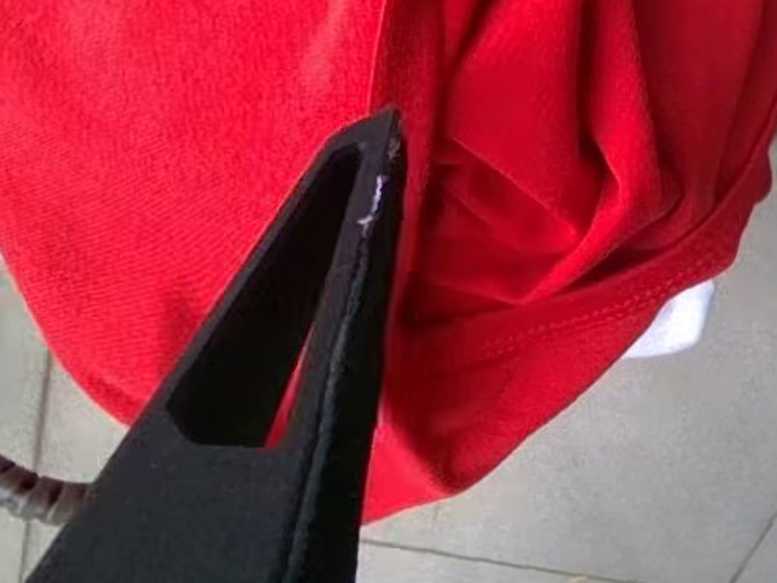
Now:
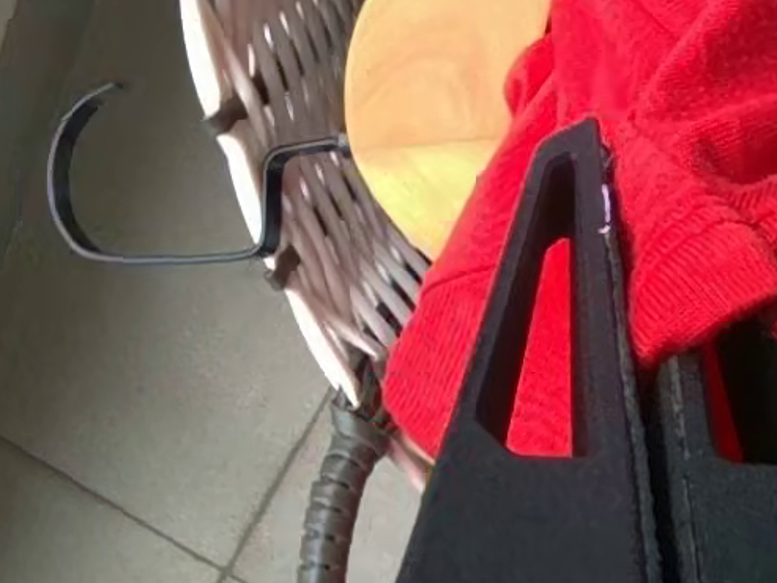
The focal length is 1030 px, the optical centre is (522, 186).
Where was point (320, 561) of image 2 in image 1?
out of view
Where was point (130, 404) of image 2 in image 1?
out of view
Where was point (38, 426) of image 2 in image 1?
out of view
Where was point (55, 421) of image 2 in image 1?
out of view
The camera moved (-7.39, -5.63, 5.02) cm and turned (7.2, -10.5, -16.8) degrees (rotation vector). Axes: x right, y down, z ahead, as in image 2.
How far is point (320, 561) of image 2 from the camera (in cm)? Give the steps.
Match in image 1: out of view, so can't triangulate
Depth ≈ 24.3 cm
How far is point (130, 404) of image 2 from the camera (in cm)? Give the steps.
Match in image 1: out of view, so can't triangulate
Depth ≈ 72.0 cm
